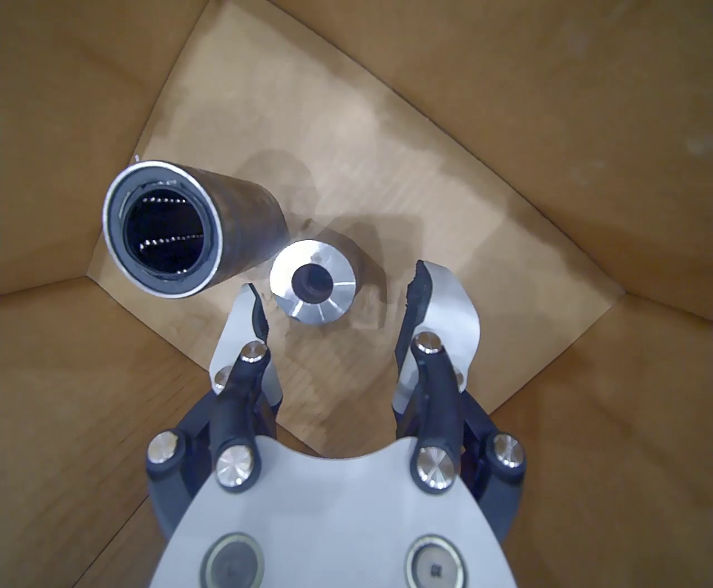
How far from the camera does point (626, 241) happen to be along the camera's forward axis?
9.8 centimetres

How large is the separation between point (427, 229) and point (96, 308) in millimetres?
222

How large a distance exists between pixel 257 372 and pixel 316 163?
115 mm

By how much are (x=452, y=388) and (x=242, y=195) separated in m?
0.109

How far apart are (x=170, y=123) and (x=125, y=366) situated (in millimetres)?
150

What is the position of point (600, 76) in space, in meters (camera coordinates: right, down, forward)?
(0.057, -0.046, 0.051)

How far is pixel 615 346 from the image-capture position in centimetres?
12.6

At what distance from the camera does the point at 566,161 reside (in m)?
0.085

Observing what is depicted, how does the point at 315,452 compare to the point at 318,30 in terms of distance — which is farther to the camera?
the point at 315,452

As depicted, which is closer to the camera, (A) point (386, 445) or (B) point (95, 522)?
(B) point (95, 522)

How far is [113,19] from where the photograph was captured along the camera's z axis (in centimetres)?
10.3

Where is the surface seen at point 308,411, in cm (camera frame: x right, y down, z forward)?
(-2.7, 9.2, 18.8)

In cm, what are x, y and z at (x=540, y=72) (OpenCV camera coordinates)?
(5.1, -5.5, 6.3)

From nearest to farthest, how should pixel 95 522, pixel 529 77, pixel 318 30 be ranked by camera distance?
pixel 529 77 < pixel 95 522 < pixel 318 30

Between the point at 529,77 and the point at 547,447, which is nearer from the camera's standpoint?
the point at 529,77

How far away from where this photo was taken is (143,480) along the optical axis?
12.0 cm

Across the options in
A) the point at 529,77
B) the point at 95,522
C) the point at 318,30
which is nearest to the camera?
the point at 529,77

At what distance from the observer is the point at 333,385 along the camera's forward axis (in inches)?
7.08

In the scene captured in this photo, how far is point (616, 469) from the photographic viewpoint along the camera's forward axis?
0.095 m

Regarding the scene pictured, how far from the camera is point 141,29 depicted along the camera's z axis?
4.57 inches

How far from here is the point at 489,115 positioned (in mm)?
95

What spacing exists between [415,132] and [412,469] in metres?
0.144

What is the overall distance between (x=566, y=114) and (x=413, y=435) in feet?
0.324
